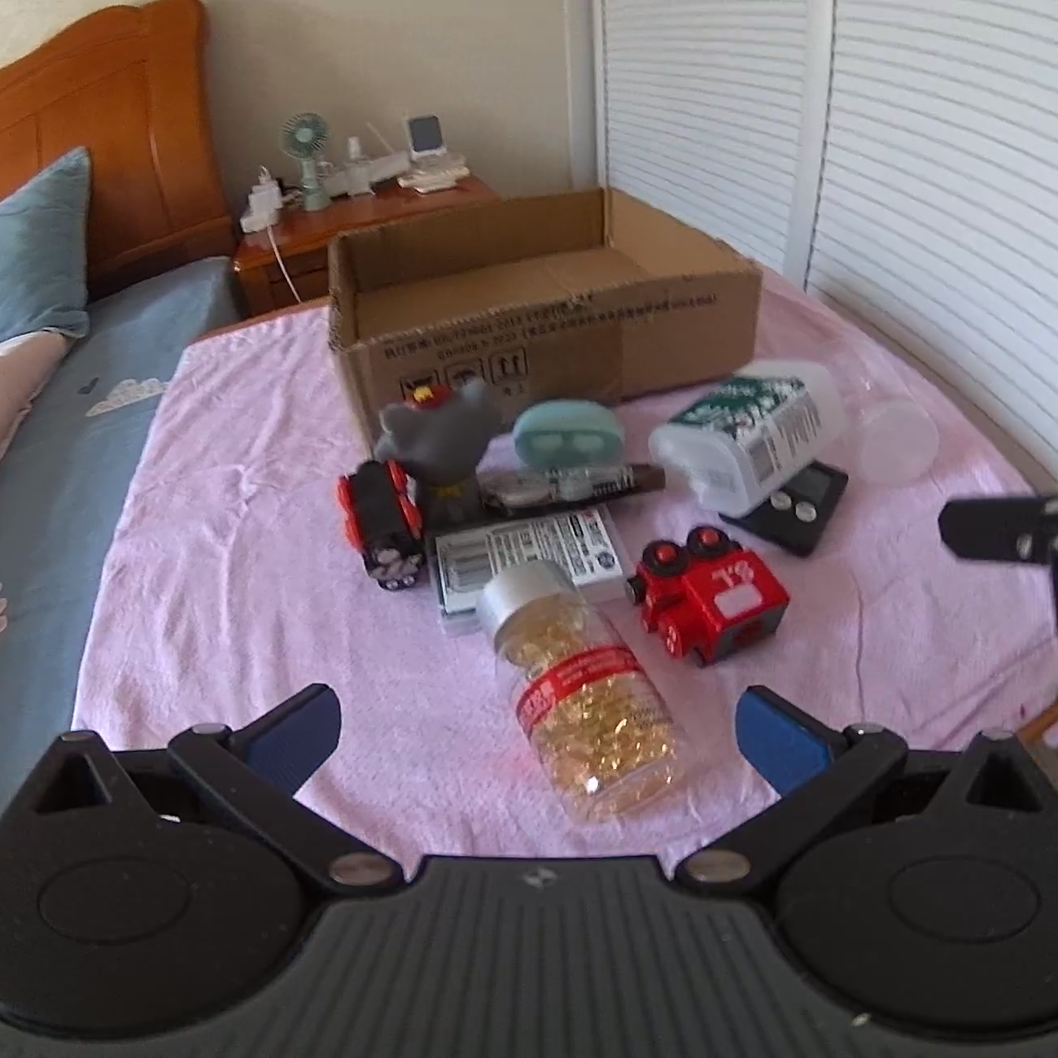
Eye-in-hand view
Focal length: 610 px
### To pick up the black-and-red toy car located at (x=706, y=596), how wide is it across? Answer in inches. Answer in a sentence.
It's about 2.1 inches across.

